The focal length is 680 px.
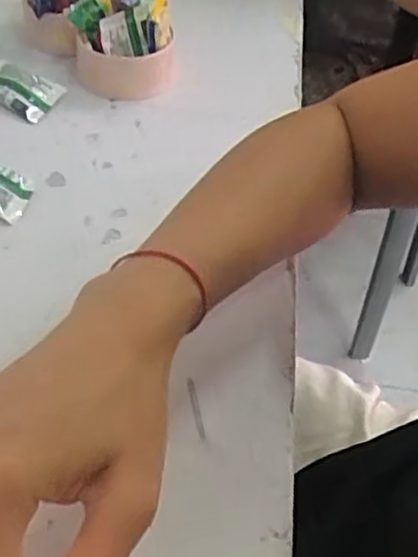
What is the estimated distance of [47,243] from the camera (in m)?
0.44

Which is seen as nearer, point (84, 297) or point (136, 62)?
point (84, 297)

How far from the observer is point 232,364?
39.4cm

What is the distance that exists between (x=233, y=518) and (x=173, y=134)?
30.6cm

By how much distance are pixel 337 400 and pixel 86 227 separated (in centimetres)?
27.2

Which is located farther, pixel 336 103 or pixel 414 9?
pixel 414 9

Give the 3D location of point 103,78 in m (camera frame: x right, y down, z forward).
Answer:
(-0.088, -0.167, 0.550)

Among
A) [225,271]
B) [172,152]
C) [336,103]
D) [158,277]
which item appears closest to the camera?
[158,277]

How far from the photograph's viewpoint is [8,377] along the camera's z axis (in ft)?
0.87

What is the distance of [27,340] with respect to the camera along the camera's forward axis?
390mm

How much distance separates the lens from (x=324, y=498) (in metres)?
0.48

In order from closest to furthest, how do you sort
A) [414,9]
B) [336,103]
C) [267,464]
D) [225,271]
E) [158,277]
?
1. [158,277]
2. [225,271]
3. [267,464]
4. [336,103]
5. [414,9]

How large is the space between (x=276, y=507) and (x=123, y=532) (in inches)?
4.87

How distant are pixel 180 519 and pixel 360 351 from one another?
3.497ft

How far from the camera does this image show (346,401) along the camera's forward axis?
0.59 m

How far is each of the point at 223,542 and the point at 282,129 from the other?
22.4 centimetres

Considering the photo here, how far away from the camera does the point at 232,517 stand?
13.30 inches

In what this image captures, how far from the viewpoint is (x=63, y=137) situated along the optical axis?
52.2 centimetres

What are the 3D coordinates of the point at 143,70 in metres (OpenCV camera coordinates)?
(-0.054, -0.171, 0.544)

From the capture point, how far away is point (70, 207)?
468mm

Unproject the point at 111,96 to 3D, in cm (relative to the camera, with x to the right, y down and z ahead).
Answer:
(-8.3, -15.6, 56.4)

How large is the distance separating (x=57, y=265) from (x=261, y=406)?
0.16 meters

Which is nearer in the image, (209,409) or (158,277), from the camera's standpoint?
(158,277)
